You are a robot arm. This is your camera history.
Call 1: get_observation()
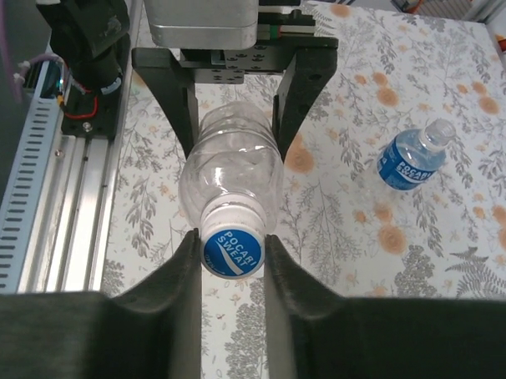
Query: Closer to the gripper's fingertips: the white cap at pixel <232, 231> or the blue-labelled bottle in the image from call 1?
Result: the white cap
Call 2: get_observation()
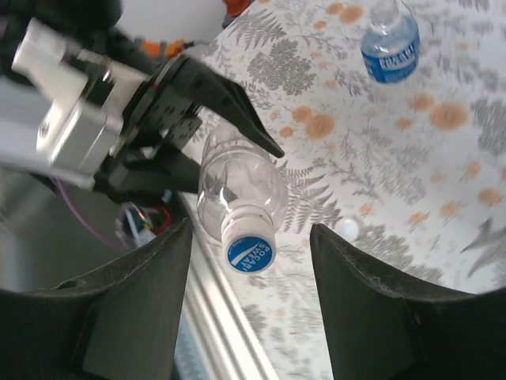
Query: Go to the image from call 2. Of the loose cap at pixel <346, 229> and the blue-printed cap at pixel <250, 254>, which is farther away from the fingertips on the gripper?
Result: the loose cap
